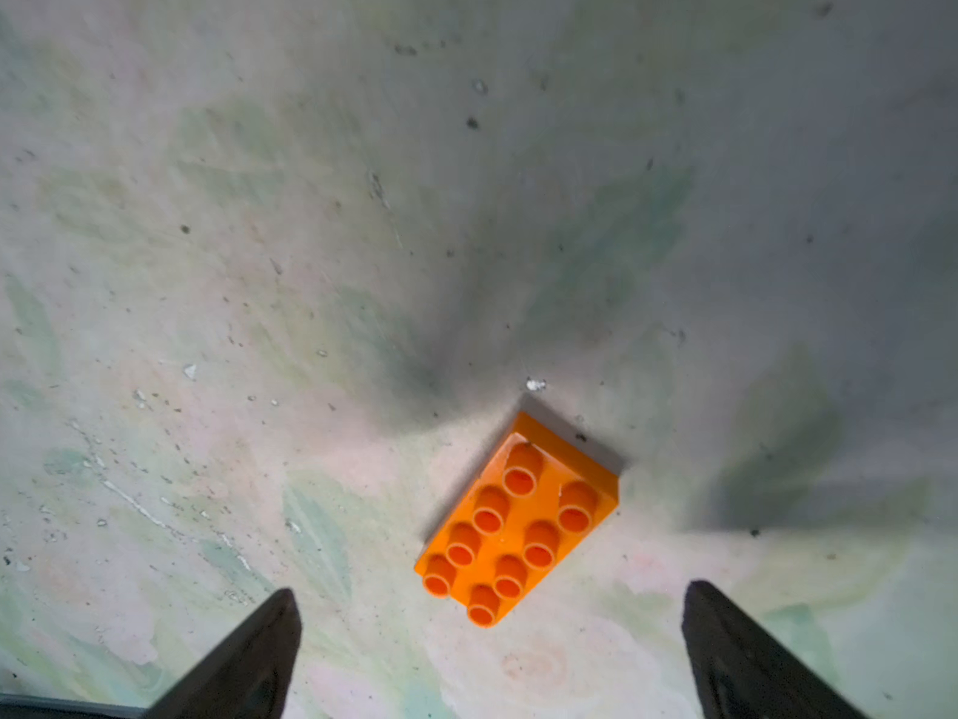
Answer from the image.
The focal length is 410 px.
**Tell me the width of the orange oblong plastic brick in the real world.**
1.2 inches

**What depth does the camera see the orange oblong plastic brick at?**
4.1 inches

